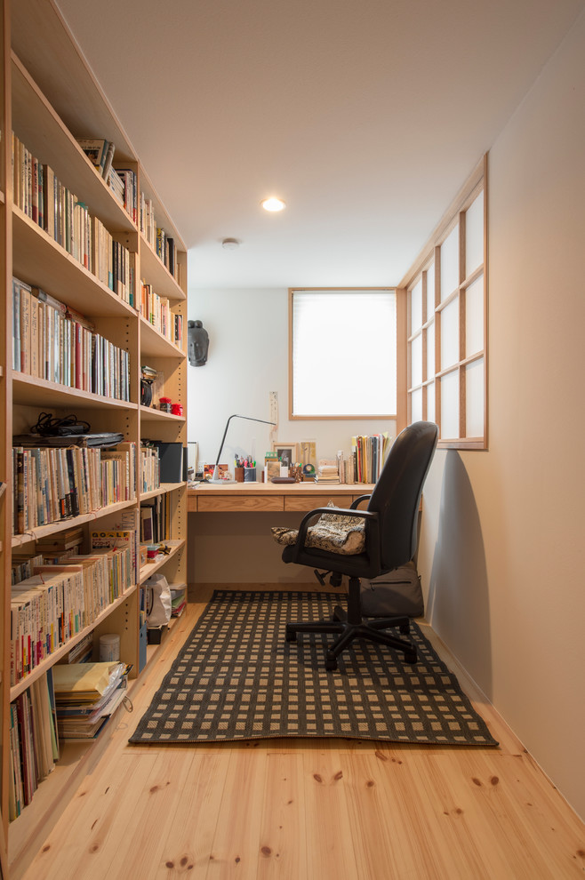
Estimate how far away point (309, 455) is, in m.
3.553
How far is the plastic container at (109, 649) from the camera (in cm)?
191.9
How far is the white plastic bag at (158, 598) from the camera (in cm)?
235.0
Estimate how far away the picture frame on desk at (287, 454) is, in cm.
354.7
